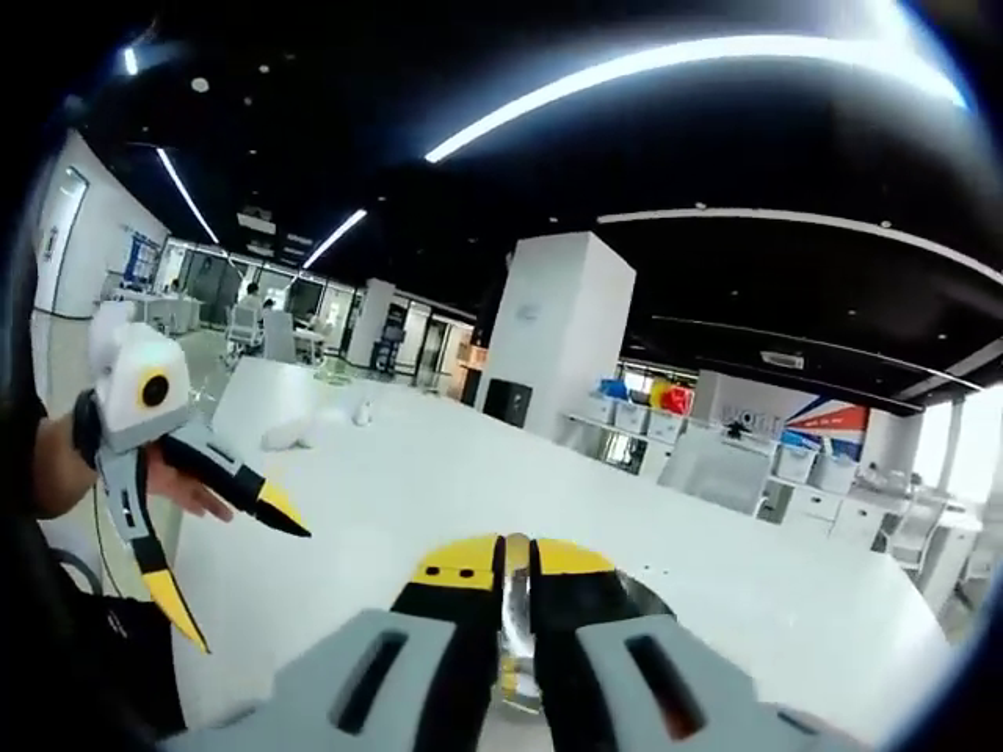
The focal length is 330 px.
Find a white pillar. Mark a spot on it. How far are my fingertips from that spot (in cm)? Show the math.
Where the fingertips would meet: at (543, 513), depth ≈ 12.8 cm
White pillar: at (569, 289), depth ≈ 311.0 cm
Ahead = object depth - fingertip depth = 311.0 - 12.8 = 298.2 cm
Right of the fingertips ≈ 51.3 cm
Down from the fingertips ≈ -92.7 cm
Distance = √(ahead² + right² + down²) = √(298.2² + 51.3² + (-92.7)²) = 316.5 cm
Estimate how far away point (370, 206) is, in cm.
370.2
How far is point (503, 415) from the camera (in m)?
2.987
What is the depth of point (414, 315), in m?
5.791
